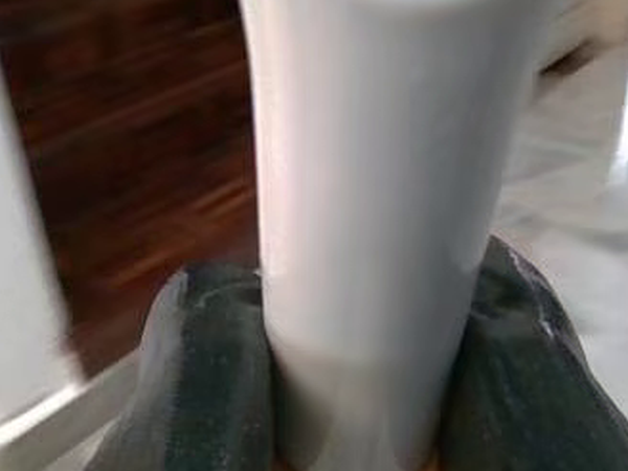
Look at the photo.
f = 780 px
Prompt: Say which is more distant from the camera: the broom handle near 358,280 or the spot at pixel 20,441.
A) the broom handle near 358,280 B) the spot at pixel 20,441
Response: B

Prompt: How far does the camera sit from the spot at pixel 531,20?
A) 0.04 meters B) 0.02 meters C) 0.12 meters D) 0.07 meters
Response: D

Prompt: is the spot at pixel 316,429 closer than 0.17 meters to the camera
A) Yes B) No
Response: A

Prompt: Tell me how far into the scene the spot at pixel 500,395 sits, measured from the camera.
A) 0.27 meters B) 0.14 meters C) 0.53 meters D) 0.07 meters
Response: D

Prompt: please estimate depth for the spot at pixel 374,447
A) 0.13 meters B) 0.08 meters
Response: B

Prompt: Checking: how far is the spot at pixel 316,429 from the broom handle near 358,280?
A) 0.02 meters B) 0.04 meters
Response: A

